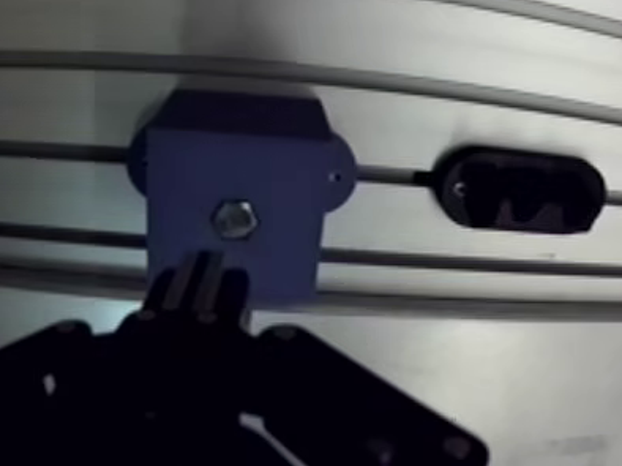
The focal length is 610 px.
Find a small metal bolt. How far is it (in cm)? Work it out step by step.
Position in the image: (236, 220)
Edge pixels: (212, 220), (258, 220)
Apparent span = 258 - 212 = 46 px
True span ≈ 1.9 cm
Depth = focal length · true span / apparent span = 610 · 1.9 / 46 = 25.2 cm
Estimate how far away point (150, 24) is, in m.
0.280
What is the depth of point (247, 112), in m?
0.265
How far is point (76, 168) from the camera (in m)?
0.308
